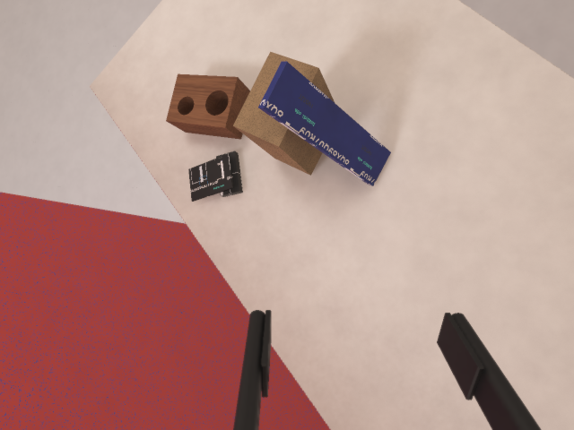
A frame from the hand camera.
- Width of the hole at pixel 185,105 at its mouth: 3.2 centimeters
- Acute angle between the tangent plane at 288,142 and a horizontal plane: 90 deg
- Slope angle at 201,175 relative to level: 11 deg
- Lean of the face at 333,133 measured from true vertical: 31 deg
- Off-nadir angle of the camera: 21 deg
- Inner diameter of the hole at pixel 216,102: 4.2 centimeters
